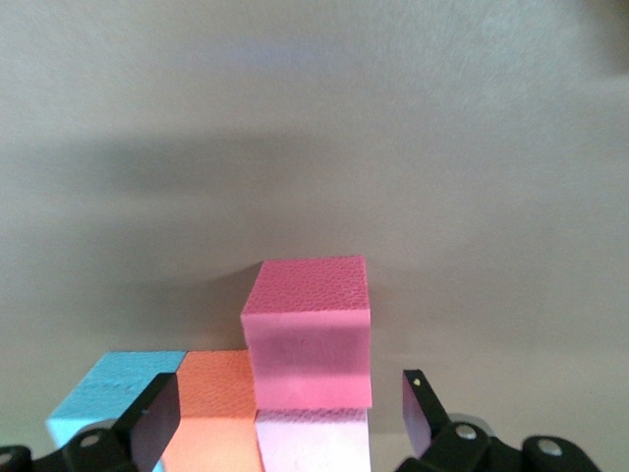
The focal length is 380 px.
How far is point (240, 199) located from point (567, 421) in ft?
0.880

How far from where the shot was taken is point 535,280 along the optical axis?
0.223 metres

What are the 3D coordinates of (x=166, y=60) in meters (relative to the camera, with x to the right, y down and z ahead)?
(-0.076, -0.089, 0.190)

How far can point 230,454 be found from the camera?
8.43 inches

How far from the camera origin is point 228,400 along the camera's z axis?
216mm

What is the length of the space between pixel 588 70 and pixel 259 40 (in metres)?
0.158

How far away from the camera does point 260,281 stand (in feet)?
0.666

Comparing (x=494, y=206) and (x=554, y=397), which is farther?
(x=554, y=397)

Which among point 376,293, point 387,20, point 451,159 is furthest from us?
point 376,293

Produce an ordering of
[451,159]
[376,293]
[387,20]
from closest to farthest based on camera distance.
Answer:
[387,20] → [451,159] → [376,293]

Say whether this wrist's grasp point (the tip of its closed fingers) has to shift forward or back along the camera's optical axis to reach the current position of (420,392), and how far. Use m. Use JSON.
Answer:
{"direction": "back", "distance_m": 0.035}

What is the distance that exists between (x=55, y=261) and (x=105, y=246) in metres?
0.038

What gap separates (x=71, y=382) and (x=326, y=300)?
0.226 metres

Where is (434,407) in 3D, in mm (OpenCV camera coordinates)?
(37, 54, 119)

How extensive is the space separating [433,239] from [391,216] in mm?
28

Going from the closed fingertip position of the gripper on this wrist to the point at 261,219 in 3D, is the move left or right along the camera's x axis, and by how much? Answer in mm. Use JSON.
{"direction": "left", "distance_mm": 21}

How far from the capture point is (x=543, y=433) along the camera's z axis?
0.268 m

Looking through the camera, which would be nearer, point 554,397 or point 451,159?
point 451,159

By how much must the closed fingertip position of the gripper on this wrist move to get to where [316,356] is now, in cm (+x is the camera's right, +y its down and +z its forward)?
(1.1, -0.4, 1.5)

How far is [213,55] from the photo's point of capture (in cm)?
18.8

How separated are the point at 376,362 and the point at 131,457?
174 mm

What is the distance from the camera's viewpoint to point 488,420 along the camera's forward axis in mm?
267

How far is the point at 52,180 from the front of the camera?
0.219 meters

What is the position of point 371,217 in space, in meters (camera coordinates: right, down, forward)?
(0.031, -0.011, 0.215)

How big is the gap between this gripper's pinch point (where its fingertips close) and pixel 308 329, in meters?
0.021

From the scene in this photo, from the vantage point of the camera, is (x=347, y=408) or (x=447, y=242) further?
(x=447, y=242)

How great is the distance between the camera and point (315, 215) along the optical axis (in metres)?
0.216
